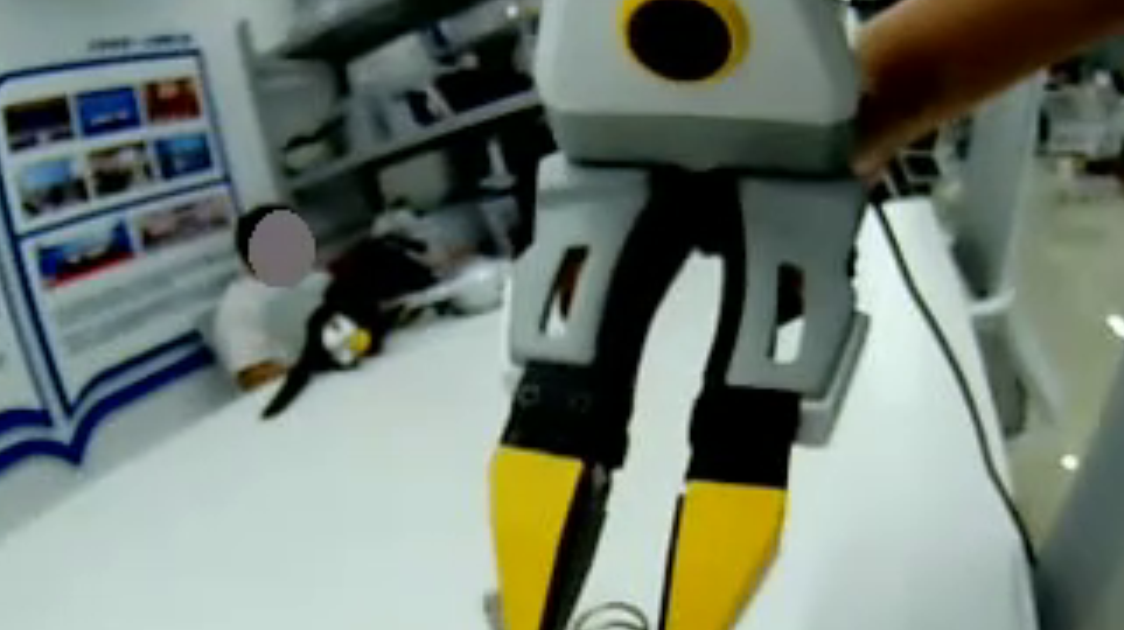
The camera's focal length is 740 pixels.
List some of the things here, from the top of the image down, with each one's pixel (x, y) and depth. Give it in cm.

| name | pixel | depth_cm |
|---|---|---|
| white storage box | [404, 64] | 333.5 |
| gray chair | [985, 218] | 103.7 |

